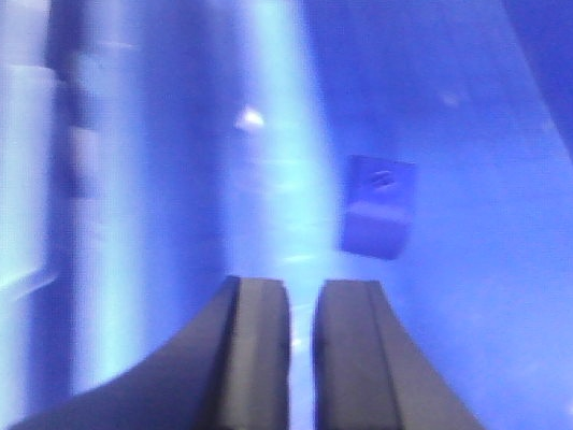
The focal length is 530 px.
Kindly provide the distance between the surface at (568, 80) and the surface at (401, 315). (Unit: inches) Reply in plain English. The straight-line distance between the surface at (568, 80) and the surface at (401, 315) is 9.1in.
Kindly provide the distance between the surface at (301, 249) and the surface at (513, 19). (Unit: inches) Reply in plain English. The straight-line distance between the surface at (301, 249) and the surface at (513, 19) is 11.9in.
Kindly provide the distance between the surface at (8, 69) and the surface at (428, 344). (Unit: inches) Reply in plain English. The straight-line distance between the surface at (8, 69) and the surface at (428, 344) is 11.9in.
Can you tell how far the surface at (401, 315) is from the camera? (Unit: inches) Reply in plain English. The depth of the surface at (401, 315) is 14.7in.
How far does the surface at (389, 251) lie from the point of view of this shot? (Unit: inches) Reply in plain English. Measured from the camera, the surface at (389, 251) is 14.6in away.
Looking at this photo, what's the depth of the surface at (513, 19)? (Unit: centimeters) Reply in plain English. From where the picture was taken, the surface at (513, 19) is about 48.8cm away.
